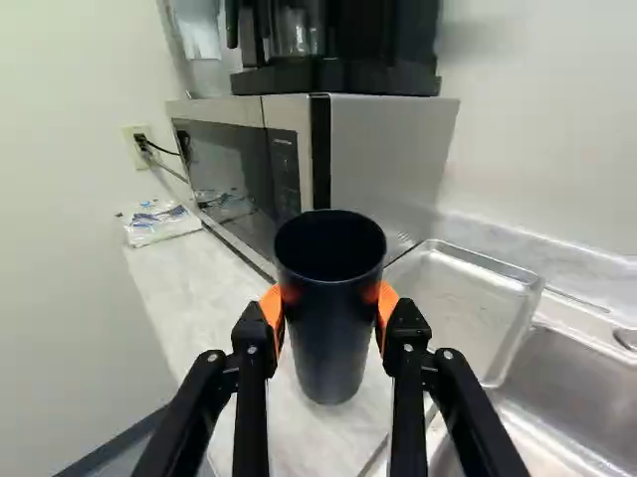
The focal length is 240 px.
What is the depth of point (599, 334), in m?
0.369
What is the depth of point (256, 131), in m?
0.308
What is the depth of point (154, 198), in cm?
71.8
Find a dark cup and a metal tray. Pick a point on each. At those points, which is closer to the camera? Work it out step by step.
Dark cup: pixel (331, 338), depth ≈ 15.4 cm
Metal tray: pixel (468, 297), depth ≈ 44.5 cm
Compare the depths: 15.4 < 44.5
Answer: dark cup
